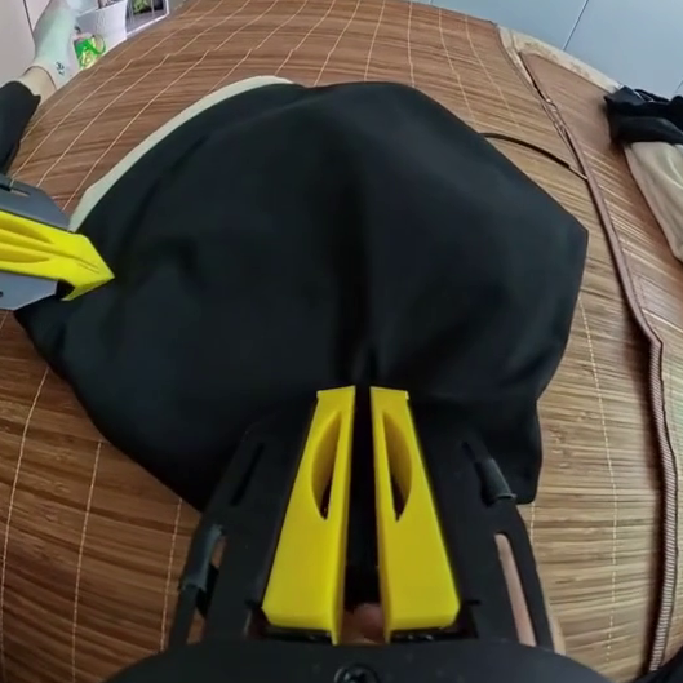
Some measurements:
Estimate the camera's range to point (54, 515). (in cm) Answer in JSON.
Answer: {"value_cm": 16.2}
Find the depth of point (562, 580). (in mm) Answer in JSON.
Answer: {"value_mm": 157}
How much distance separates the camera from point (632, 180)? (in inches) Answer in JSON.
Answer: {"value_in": 15.9}
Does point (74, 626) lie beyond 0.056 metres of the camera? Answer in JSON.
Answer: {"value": true}
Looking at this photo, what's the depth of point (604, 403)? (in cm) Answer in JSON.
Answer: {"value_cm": 21.8}
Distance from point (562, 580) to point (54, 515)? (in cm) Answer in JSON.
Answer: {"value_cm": 31.3}
